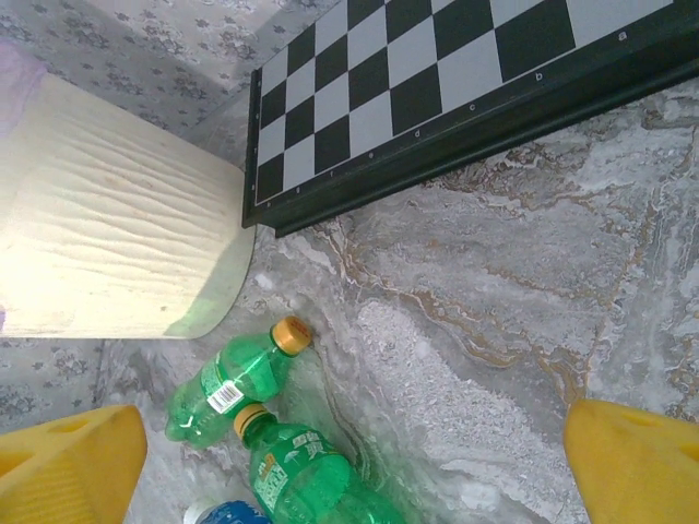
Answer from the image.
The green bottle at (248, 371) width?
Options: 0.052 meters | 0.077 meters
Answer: 0.052 meters
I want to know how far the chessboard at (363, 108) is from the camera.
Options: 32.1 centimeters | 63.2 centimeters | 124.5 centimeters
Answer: 32.1 centimeters
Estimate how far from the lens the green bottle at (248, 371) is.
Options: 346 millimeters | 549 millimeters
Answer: 346 millimeters
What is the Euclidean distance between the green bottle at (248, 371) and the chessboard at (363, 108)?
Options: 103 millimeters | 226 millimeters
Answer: 226 millimeters
